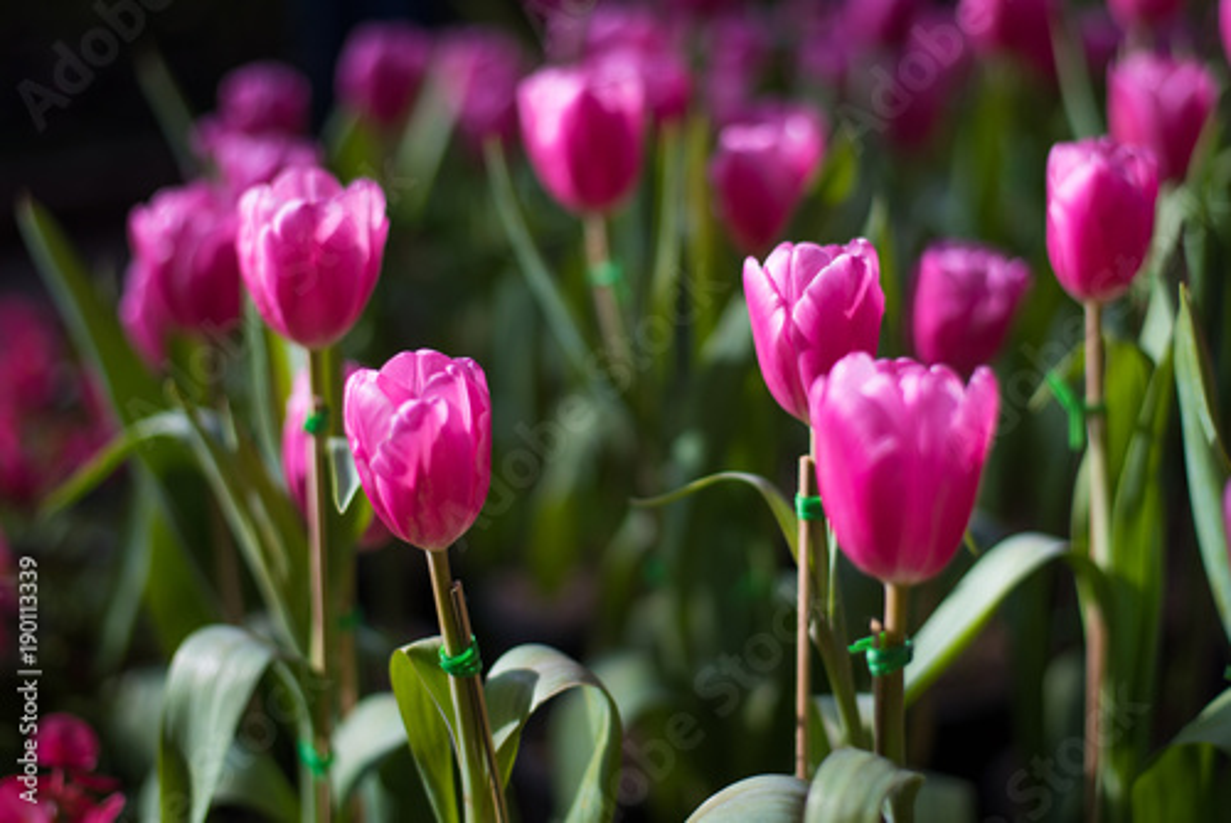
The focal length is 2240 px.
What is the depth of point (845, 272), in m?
0.57
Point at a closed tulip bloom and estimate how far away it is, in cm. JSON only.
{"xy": [902, 462], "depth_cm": 53.6}
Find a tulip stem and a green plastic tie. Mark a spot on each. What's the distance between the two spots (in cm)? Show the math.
Tulip stem: pixel (892, 681), depth ~ 58.7 cm
Green plastic tie: pixel (1072, 410), depth ~ 69.2 cm
Difference across the image ~ 9.9 cm
Depth difference = 69.2 - 58.7 = 10.5 cm
Straight-line distance = sqrt(difference across the image**2 + depth difference**2) = sqrt(9.9**2 + 10.5**2) = 14.4 cm
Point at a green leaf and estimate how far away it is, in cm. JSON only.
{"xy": [89, 316], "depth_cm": 85.5}
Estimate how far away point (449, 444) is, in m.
0.56
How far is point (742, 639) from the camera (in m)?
0.91
